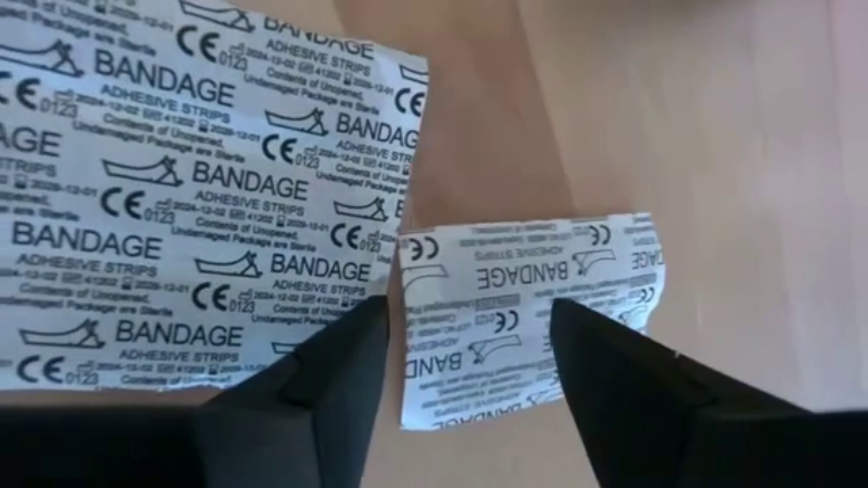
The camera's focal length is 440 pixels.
Give the lateral move that would center the gripper on the printed bandage packet at column 486, row 271. Use centimeters. Just the number. Positive means right.
Answer:
0.3
Guess how far the printed bandage packet at column 486, row 271 is from the lens. Use centimeters. Just the number.
Answer:
11.2
Compute the up-down displacement of the printed bandage packet at column 486, row 271 from the gripper's pointing axis in the gripper frame. Use centimeters. Just the number. Use signs: + is up.
Answer:
0.9
